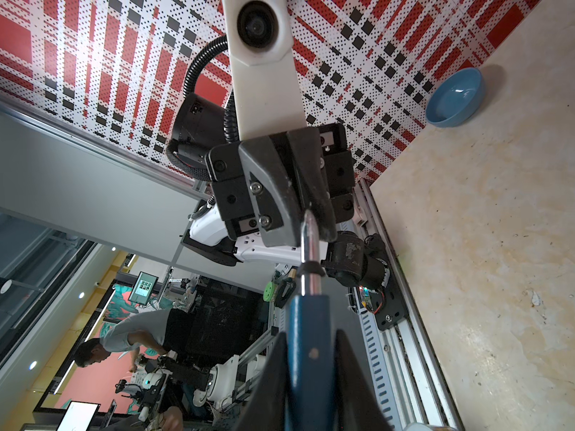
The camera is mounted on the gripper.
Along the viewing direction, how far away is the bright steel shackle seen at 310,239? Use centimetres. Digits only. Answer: 9.2
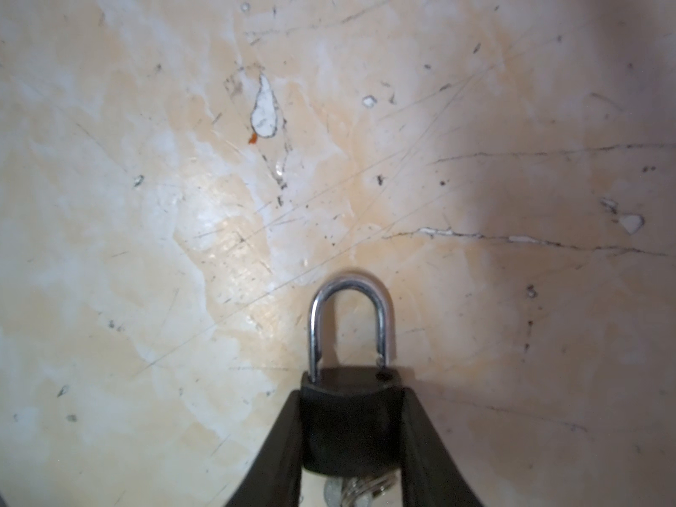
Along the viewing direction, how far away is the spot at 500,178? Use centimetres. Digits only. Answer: 8.6
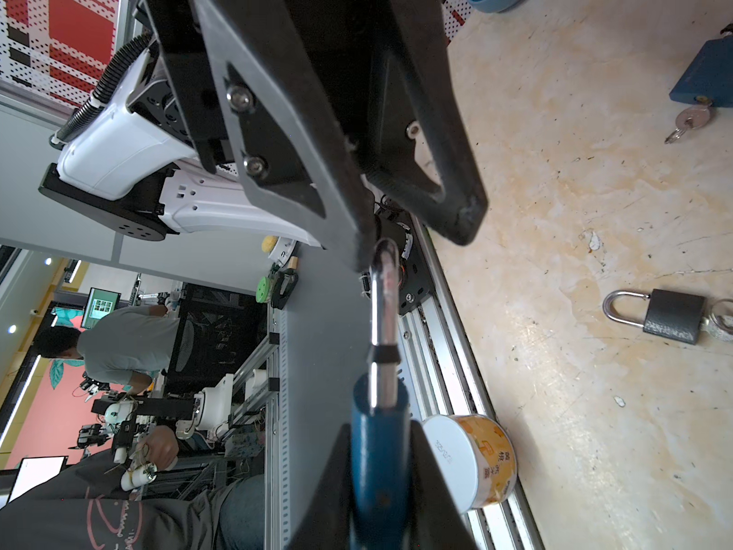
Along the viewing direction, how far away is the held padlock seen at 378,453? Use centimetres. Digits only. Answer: 6.8
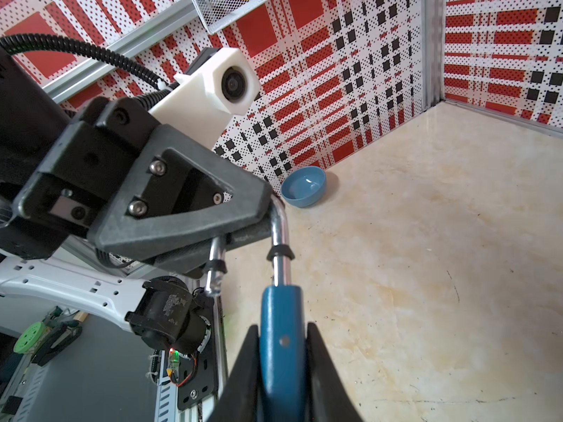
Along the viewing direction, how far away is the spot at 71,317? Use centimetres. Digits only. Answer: 63.2
